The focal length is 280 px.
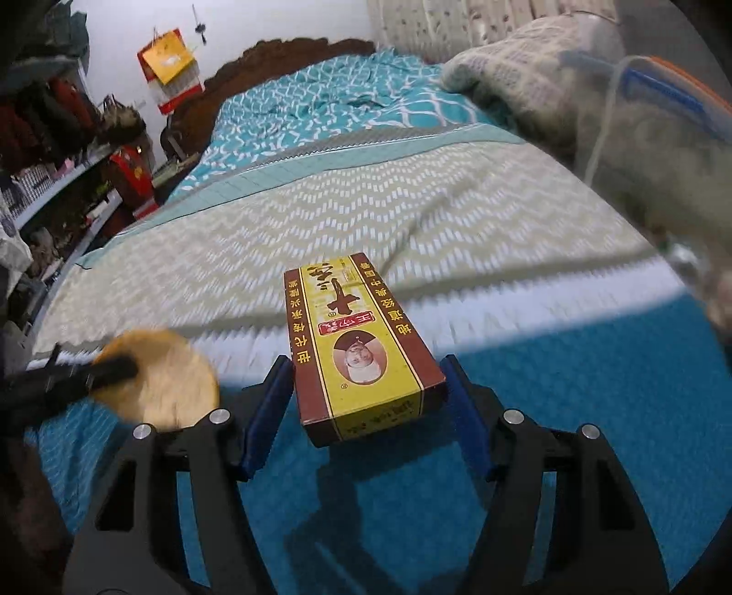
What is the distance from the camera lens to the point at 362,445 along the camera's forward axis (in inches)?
5.26

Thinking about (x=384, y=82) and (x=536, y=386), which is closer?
(x=536, y=386)

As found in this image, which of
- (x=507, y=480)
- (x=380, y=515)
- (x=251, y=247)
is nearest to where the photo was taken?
(x=507, y=480)

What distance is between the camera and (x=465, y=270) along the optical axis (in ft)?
0.668

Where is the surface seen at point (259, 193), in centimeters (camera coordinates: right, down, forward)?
(-16.6, -15.7, 40.3)

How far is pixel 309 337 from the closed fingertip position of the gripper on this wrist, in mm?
32

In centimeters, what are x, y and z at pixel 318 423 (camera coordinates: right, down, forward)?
(-1.8, 4.9, 9.9)

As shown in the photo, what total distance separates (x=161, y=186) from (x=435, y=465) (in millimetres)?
2095

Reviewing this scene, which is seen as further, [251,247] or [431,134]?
[431,134]

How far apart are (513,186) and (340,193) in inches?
8.19

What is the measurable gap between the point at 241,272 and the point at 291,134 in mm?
705

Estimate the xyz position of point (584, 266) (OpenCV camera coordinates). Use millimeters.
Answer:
(178, -22, 178)

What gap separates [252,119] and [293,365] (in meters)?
1.559

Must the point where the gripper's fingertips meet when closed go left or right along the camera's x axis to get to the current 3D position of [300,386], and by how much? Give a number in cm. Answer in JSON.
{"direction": "left", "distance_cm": 2.8}

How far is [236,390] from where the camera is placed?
0.558 ft

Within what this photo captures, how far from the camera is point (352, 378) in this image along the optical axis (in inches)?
4.41

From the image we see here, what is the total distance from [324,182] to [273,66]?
77.48 inches

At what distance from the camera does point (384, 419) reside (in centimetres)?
10.6

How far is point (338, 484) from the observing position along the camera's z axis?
0.396 ft

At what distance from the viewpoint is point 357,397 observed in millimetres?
105

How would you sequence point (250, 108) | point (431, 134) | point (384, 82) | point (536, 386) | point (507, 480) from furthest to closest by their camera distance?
point (250, 108)
point (384, 82)
point (431, 134)
point (536, 386)
point (507, 480)

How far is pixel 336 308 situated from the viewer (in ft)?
0.476

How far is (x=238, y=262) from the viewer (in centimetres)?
28.2

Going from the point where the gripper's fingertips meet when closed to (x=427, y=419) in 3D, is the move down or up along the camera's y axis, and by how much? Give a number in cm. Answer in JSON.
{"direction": "down", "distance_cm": 2.9}

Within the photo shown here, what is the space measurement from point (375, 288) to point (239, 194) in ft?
1.262

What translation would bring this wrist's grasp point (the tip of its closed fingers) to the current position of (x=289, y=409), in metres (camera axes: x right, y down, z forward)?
(-0.046, 0.032, 0.025)

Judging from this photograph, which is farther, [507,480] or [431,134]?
[431,134]
